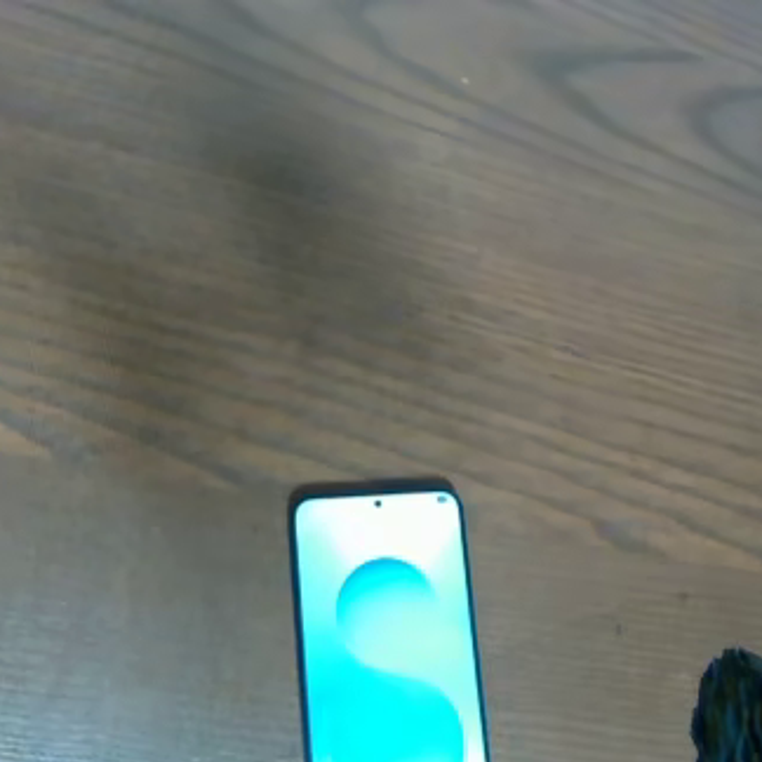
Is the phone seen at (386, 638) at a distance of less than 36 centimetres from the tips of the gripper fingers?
Yes.
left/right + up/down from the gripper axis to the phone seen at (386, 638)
2.2 centimetres right / 14.3 centimetres down.
